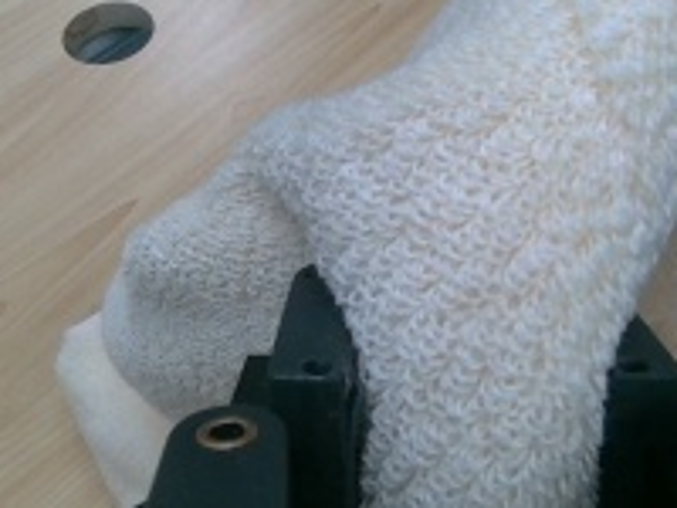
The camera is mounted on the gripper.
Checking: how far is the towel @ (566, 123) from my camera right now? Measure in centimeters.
8.6 cm
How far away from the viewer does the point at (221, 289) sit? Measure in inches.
5.1 in
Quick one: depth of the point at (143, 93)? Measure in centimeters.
38.1 cm
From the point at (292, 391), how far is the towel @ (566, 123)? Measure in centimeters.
4.5 cm
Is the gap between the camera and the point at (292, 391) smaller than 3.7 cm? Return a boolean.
false
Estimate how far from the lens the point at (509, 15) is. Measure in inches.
3.8 in
